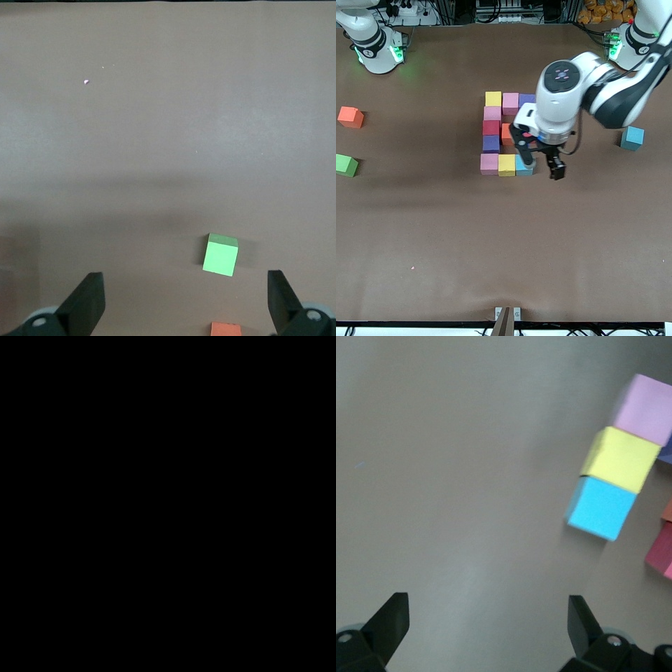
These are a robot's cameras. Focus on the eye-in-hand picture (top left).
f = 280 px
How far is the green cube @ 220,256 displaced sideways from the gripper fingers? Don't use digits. Right forty-five millimetres.
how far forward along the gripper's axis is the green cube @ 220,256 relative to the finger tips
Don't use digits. Three hundred sixty-five millimetres.
